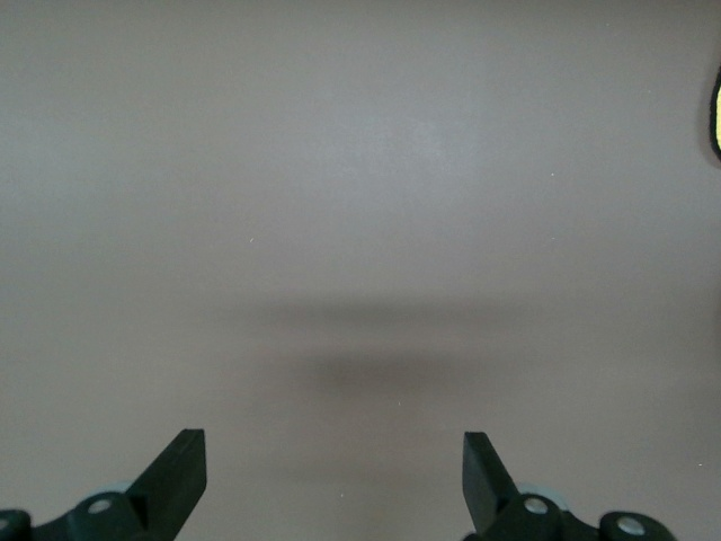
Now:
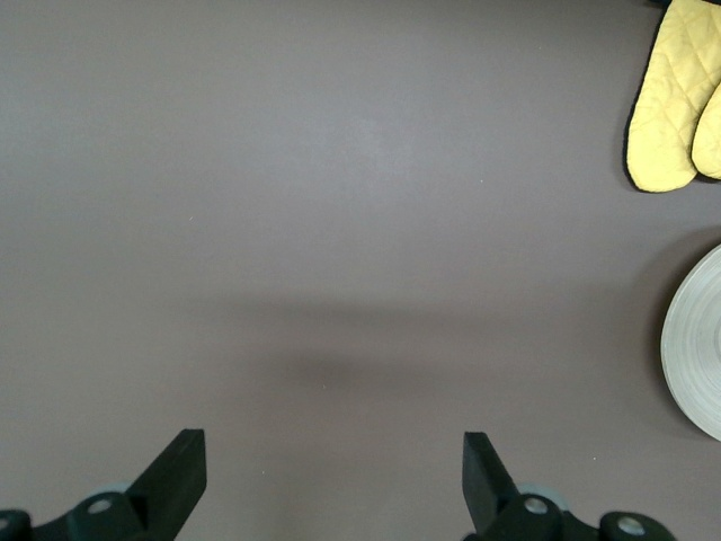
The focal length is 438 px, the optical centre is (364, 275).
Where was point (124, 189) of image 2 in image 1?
[182, 217]
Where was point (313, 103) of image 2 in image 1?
[368, 109]
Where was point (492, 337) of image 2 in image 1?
[576, 340]
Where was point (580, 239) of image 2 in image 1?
[667, 227]
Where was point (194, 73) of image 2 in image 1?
[244, 92]
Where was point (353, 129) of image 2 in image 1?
[411, 132]
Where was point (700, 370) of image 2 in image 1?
out of view
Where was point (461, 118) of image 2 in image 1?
[525, 110]
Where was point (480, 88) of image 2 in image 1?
[544, 76]
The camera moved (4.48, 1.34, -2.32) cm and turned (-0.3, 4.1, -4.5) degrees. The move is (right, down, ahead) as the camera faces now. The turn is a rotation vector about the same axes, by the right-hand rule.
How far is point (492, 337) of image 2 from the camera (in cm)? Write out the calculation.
In image 1: (576, 340)
Lens distortion: small
Without the rotation = (576, 340) rotated by (0.3, -4.1, 4.5) degrees = (533, 350)
Parallax in x = 533 - 492 = 41 px
Pixels from centre = 533 - 364 = 169 px
Depth = (focal length * move right - pixels from centre * move ahead) / parallax = (438 * 4.48 - 169 * (-2.32)) / 41 = (1962.24 - (-392.08)) / 41 = 2354.32 / 41 = 57.4 cm
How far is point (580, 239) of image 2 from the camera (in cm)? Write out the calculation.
In image 1: (667, 227)
Lens distortion: small
Without the rotation = (667, 227) rotated by (0.3, -4.1, 4.5) degrees = (626, 249)
Parallax in x = 626 - 580 = 46 px
Pixels from centre = 626 - 364 = 262 px
Depth = (focal length * move right - pixels from centre * move ahead) / parallax = (438 * 4.48 - 262 * (-2.32)) / 46 = (1962.24 - (-607.84)) / 46 = 2570.08 / 46 = 55.9 cm
